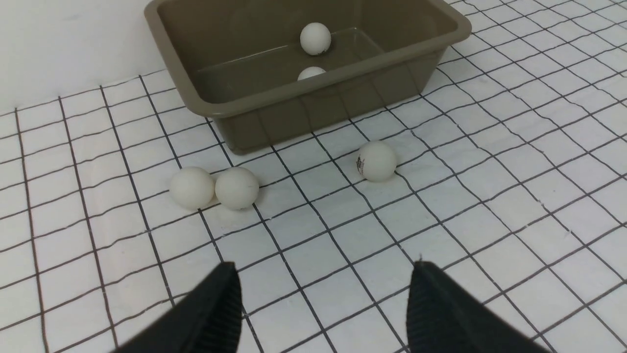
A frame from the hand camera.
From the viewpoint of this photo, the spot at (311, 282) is 14.7 in away.
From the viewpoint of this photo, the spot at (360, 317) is 13.9 in away.
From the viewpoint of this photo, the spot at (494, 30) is 25.5 in away.
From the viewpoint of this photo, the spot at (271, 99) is 15.5 in away.
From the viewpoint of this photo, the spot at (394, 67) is 17.8 in away.
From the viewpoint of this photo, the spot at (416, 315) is 4.3 in away.
